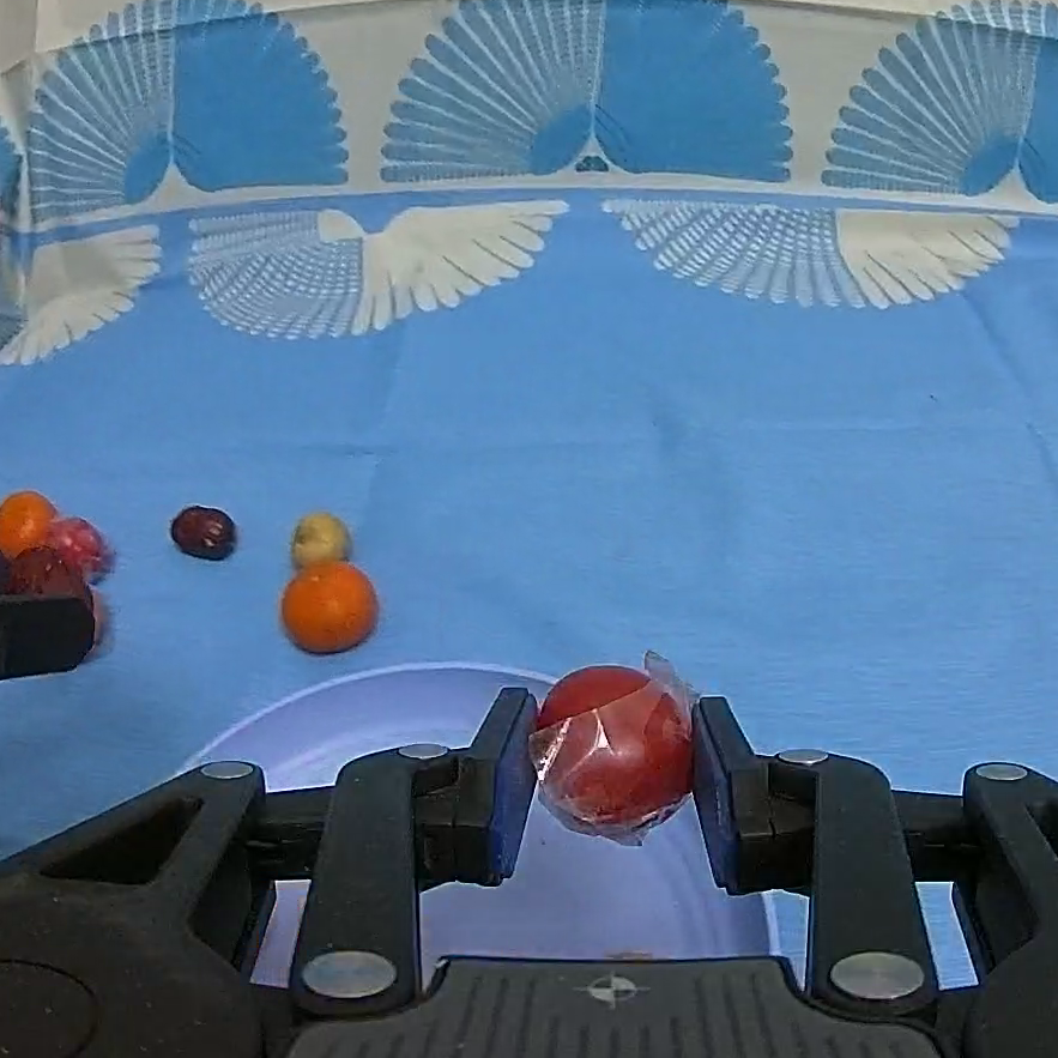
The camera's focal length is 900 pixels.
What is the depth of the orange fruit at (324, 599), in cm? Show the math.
Physical span ≈ 3.4 cm
Edges: (309, 568), (349, 648)
Span in the image = √((349 - 309)² + (648 - 568)²) = 89 px
Distance = focal length · physical span / span in the image = 900 · 3.4 / 89 = 34.4 cm
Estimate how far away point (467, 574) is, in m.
0.355
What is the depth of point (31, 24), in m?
0.493
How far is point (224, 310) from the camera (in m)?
0.536
